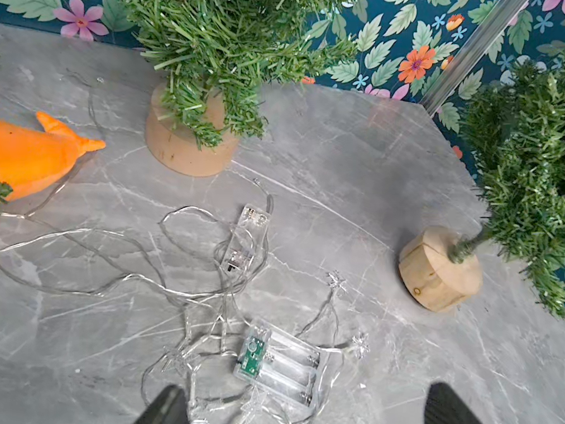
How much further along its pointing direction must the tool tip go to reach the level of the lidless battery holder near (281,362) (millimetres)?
186 mm
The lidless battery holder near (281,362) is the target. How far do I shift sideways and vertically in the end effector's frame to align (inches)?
1.2 in to the left, then 8.3 in down
